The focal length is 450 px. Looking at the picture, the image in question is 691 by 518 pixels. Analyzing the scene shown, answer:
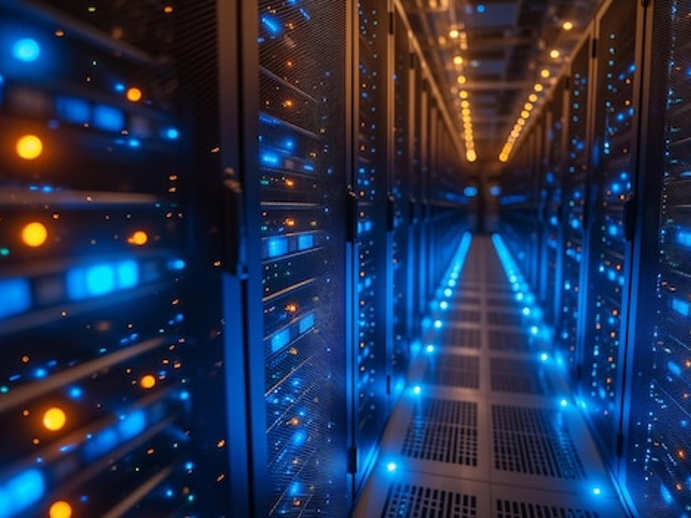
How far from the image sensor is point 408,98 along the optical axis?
10.9 ft

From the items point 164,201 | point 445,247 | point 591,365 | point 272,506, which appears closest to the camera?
point 164,201

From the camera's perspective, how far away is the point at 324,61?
1.56 m

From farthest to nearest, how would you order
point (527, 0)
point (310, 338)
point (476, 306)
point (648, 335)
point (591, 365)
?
point (476, 306)
point (527, 0)
point (591, 365)
point (648, 335)
point (310, 338)

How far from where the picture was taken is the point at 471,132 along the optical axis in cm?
1435

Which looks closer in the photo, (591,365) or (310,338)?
(310,338)

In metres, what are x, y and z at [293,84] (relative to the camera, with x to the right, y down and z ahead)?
(-0.15, -0.51, 1.33)

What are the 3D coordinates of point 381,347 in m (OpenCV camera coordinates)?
(0.21, 0.50, 2.57)

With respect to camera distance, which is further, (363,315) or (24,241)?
(363,315)

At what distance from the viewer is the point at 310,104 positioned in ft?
4.85

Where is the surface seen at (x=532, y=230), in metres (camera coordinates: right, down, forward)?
(2.64, -0.40, 6.33)

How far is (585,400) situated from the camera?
2.80 metres

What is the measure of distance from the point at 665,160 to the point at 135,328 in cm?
192

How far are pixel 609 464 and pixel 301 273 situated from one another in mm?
1911

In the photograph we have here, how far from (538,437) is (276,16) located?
2538 mm

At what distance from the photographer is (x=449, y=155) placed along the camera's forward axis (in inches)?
327

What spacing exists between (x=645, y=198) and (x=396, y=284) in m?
1.69

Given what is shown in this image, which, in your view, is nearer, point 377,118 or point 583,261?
point 377,118

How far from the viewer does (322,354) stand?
5.27ft

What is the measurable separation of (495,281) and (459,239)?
501 cm

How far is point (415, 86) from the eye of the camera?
368cm

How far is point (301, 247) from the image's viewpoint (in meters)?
1.44

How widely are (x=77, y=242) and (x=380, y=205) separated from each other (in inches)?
75.0
